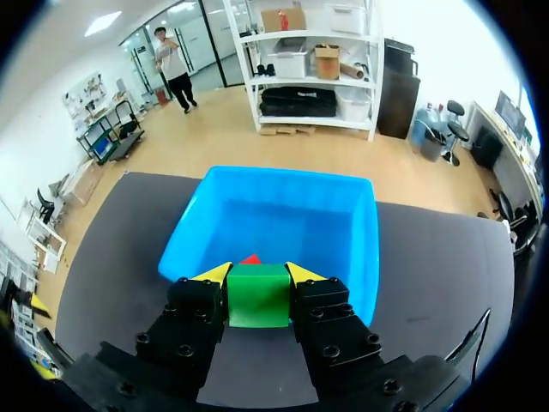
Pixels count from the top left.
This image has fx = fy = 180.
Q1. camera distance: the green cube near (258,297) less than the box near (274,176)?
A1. Yes

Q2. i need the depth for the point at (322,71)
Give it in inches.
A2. About 41.0 in

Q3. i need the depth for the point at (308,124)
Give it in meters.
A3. About 1.586 m

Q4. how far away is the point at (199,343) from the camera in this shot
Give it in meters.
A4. About 0.047 m

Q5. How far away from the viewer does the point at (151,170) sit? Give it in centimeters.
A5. About 169.1 cm

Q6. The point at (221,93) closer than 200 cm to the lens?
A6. No

